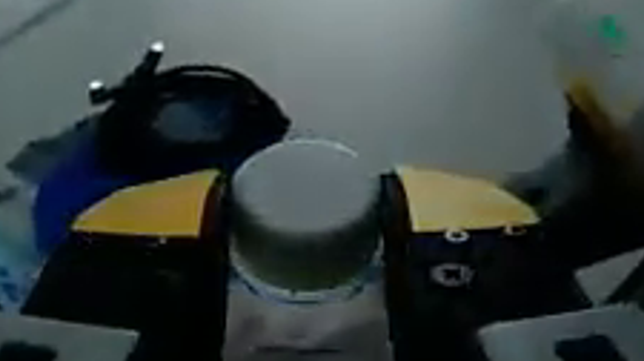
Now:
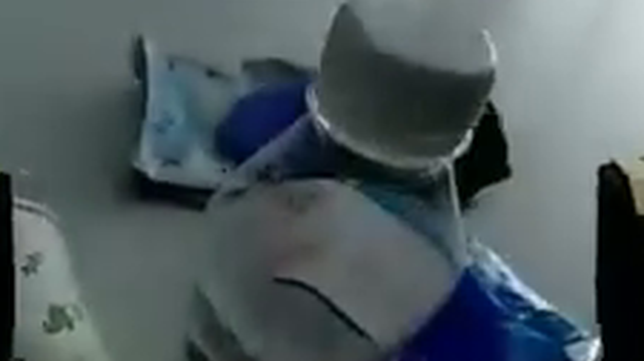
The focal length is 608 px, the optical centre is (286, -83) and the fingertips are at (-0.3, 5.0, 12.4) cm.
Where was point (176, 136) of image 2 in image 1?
[17, 277]
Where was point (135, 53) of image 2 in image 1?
out of view
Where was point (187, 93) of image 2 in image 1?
out of view
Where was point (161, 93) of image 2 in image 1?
out of view
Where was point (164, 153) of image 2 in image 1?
[24, 303]
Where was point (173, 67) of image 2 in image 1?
out of view
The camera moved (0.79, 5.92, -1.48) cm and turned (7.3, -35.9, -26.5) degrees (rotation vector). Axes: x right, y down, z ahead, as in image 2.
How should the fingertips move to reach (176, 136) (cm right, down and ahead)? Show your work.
Match in image 1: (17, 277)
Lens distortion: too large to triangulate
Estimated depth ≈ 29.4 cm
Right of the camera ≈ -5.7 cm
Down from the camera ≈ 11.2 cm
From the fingertips = (right, down, depth) - fingertips = (-5.7, 11.2, 29.4) - (-0.3, 5.0, 12.4) = (-5.4, 6.2, 17.0) cm
Between the fingers? no
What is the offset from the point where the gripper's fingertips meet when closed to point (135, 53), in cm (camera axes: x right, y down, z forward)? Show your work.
Match in image 1: out of view, so can't triangulate
Estimated depth ≈ 34.0 cm
Right of the camera ≈ -8.8 cm
Down from the camera ≈ 7.9 cm
From the fingertips = (right, down, depth) - fingertips = (-8.8, 7.9, 34.0) - (-0.3, 5.0, 12.4) = (-8.5, 2.9, 21.6) cm
Between the fingers? no
